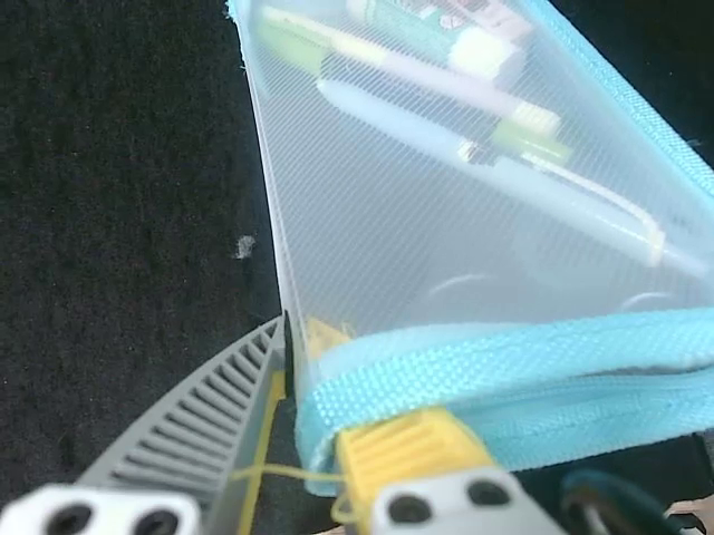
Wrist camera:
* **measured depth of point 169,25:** 0.271 m
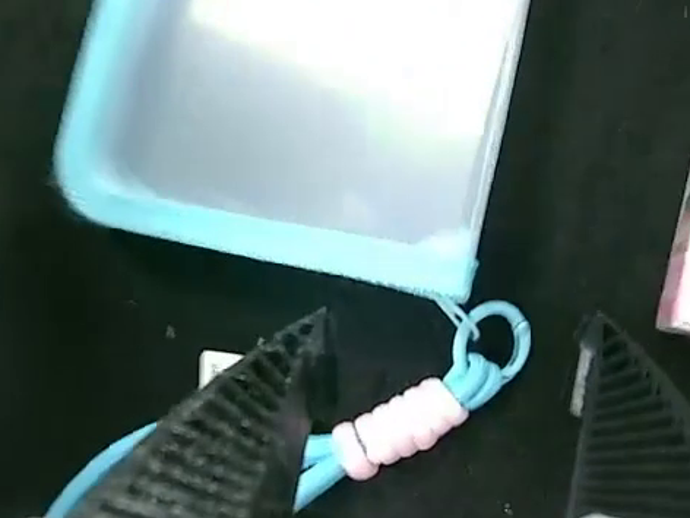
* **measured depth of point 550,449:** 0.174 m
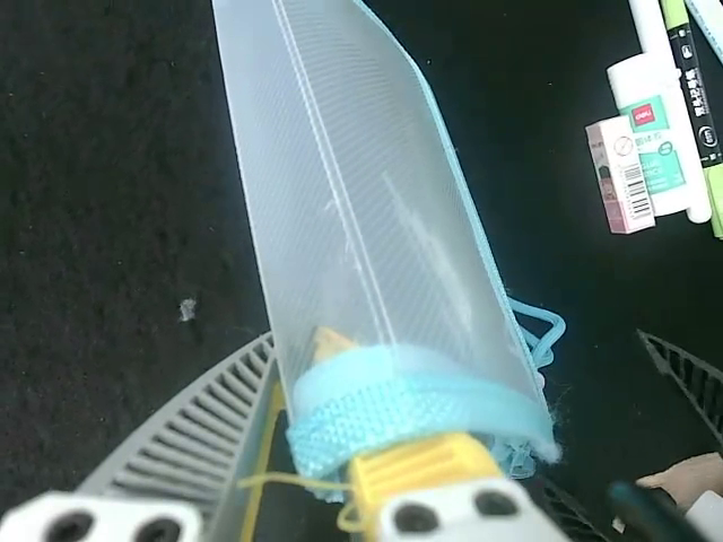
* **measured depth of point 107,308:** 0.354 m
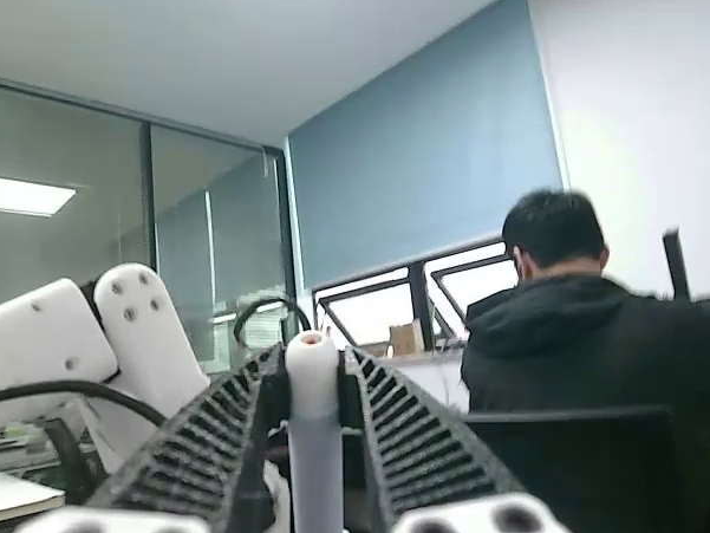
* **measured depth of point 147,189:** 3.268 m
